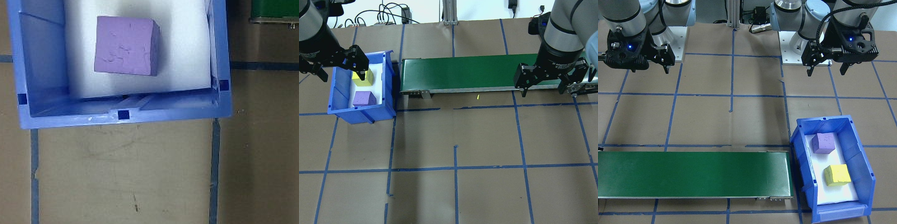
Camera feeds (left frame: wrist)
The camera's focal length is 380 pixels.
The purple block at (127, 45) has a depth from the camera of thirty-nine centimetres.
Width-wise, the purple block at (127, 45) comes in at seven centimetres.
